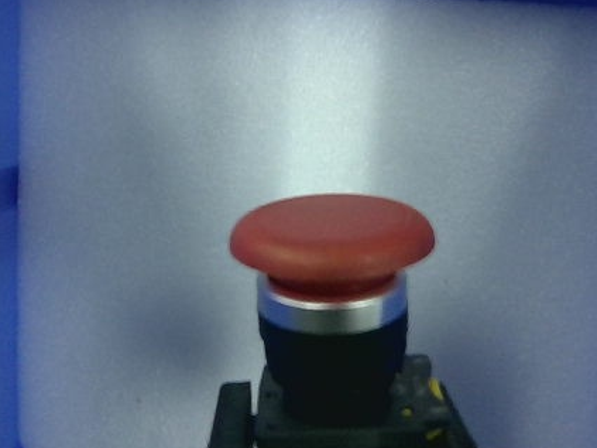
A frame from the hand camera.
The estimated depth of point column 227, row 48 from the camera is 0.18m.
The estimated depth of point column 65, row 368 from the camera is 0.19m.
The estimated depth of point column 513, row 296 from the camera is 0.19m.
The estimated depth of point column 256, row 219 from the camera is 0.14m.
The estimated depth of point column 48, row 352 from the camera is 0.19m.
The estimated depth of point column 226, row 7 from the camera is 0.18m.
